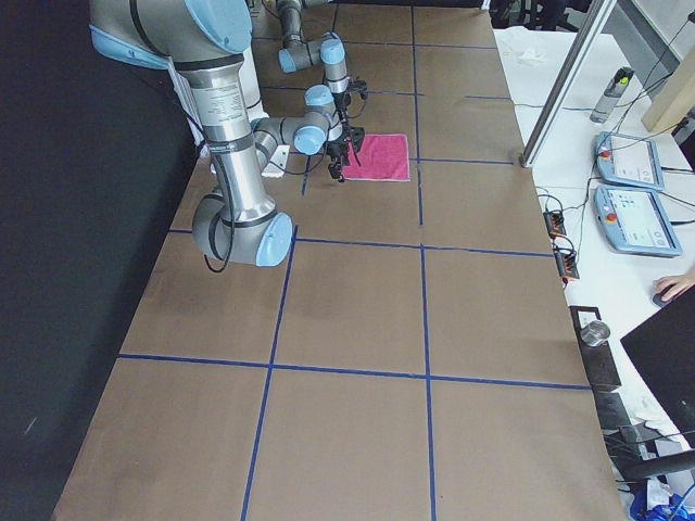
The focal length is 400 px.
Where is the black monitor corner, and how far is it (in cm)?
(662, 347), 87.9 cm
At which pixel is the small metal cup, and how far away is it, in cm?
(594, 333), 107.8 cm
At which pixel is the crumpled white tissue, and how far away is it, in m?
(531, 54), 2.039 m
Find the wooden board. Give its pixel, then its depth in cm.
(674, 98), 159.5 cm
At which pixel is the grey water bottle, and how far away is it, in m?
(618, 84), 1.616 m
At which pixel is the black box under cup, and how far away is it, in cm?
(601, 369), 105.3 cm
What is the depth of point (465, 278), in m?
1.17
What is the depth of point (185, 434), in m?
0.93
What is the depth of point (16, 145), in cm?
75.7
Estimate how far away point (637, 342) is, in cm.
96.2
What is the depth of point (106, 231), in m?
1.10
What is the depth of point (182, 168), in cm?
154.7
